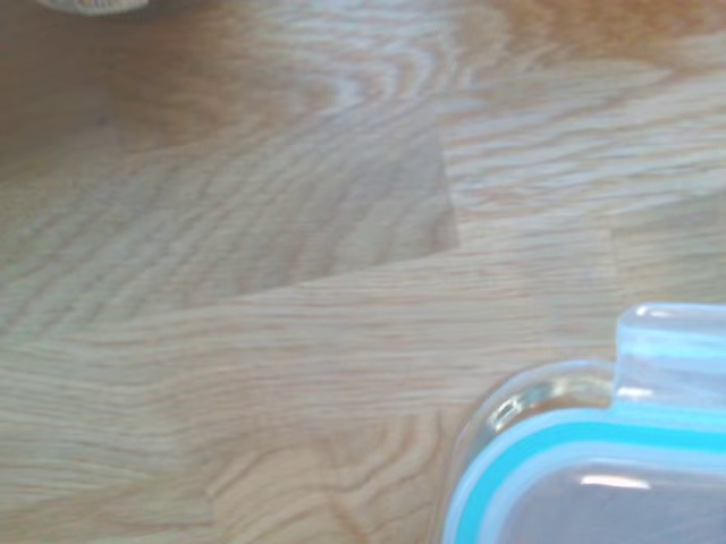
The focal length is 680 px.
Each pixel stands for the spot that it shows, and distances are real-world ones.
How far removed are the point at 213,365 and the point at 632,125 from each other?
16.0 cm

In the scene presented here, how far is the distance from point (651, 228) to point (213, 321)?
0.491 feet

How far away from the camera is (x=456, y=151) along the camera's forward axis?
0.740 feet

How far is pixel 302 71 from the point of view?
22.1 centimetres

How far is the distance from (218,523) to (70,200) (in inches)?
4.59

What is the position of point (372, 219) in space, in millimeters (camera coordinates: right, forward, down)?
(0, 225, -19)

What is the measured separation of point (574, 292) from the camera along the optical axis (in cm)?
23.0

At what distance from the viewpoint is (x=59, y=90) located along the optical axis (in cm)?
21.8

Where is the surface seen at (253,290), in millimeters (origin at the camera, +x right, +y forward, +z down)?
(-39, 225, 5)

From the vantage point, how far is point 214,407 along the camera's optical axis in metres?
0.226

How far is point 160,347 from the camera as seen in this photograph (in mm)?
224

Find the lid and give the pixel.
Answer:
(591, 476)

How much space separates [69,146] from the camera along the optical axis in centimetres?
21.9

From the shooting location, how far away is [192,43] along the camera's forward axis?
0.219 m

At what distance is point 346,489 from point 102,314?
9.9cm
